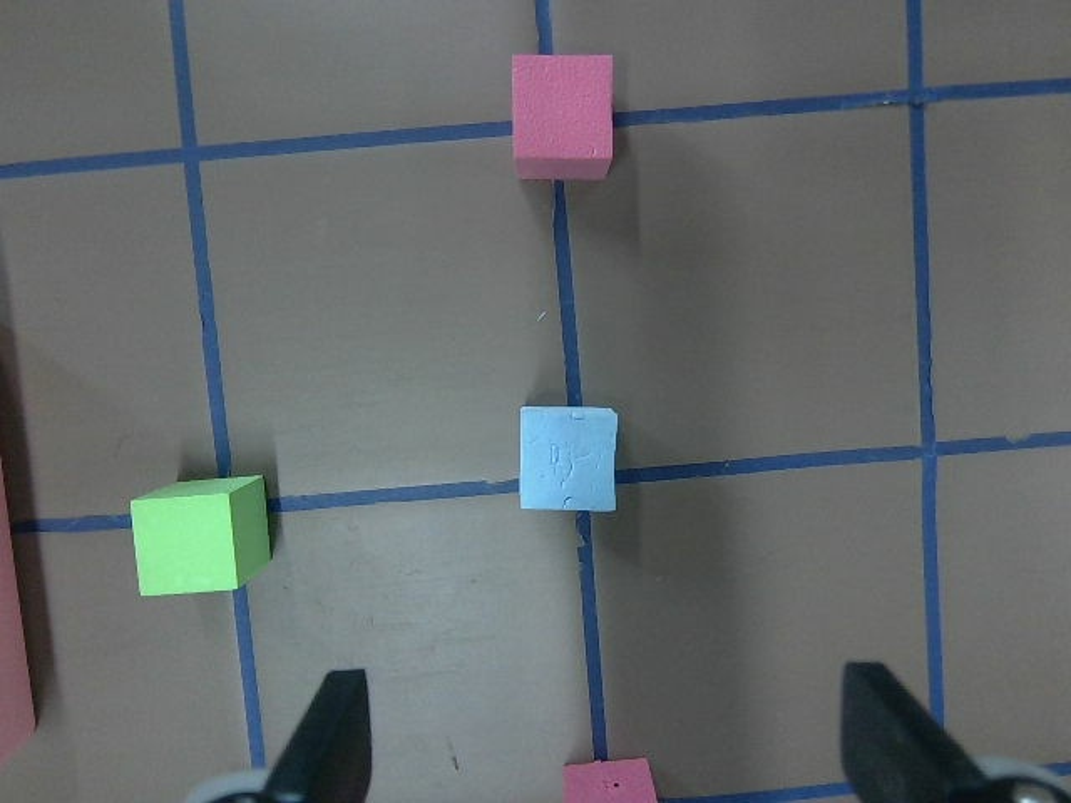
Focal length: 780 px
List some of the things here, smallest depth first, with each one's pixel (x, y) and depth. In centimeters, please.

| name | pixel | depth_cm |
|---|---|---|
| pink block | [561, 104] | 44.7 |
| green cube | [196, 536] | 47.0 |
| light blue cube | [568, 454] | 47.9 |
| pink block | [17, 715] | 52.9 |

